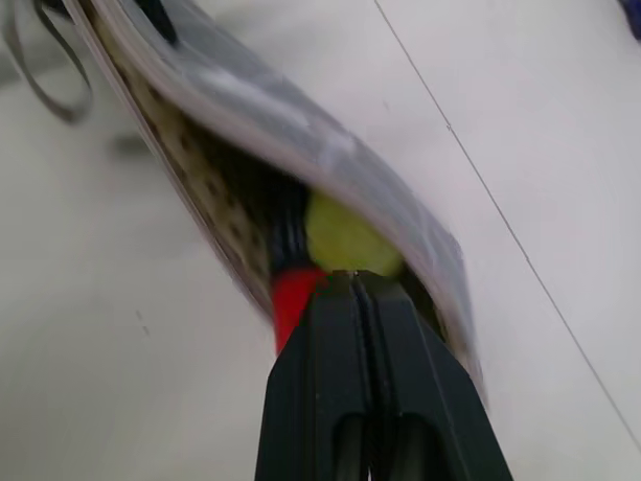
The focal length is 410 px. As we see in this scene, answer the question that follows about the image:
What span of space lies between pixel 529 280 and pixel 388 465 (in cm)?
23.7

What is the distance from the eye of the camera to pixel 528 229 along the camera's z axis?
0.278 m

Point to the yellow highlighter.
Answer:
[347,237]

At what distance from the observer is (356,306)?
0.074 m

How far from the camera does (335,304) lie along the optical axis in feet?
0.240

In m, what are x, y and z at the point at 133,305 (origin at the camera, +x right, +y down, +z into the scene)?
(-0.072, 0.025, 0.157)

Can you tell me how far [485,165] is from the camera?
27.5cm

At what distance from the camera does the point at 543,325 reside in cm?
25.9

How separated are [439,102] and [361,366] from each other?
24.6 cm

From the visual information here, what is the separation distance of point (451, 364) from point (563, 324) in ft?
0.807

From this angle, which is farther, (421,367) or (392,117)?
(392,117)

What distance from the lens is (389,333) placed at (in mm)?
67

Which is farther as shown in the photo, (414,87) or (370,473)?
(414,87)

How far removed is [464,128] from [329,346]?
24.8 cm

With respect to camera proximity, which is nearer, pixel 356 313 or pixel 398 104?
pixel 356 313

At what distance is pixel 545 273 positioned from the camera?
0.273 metres

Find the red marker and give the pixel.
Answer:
[292, 298]

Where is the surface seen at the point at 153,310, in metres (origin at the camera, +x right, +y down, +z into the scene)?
(-0.065, 0.027, 0.159)

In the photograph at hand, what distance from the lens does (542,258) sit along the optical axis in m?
0.276
